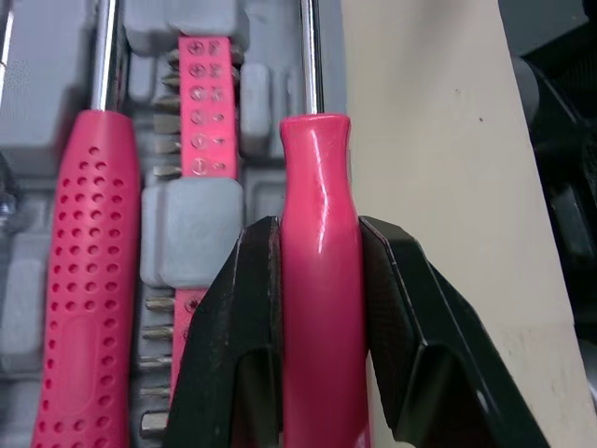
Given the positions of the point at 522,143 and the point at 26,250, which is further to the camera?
the point at 522,143

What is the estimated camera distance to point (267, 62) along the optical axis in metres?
0.115

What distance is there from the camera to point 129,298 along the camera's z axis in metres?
0.092

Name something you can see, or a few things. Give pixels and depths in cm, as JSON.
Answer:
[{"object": "pink-handled screwdriver", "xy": [317, 159], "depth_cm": 9.1}]

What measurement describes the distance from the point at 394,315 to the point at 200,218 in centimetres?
5.2

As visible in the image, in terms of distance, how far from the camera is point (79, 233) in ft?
0.294

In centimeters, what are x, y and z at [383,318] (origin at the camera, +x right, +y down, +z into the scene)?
(1.7, 1.8, 7.1)

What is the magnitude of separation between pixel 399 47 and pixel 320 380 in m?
0.122

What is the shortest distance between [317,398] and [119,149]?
7.8 centimetres

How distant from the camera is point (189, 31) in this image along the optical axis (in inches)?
4.15

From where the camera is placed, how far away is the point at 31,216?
0.099 m

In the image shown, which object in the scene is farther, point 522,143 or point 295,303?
point 522,143

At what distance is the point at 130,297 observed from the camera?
92 millimetres

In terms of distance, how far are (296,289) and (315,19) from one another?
0.083 m

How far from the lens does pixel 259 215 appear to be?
0.104 metres

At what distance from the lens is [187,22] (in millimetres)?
106

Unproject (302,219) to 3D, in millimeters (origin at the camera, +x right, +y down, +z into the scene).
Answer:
(1, -1, 88)
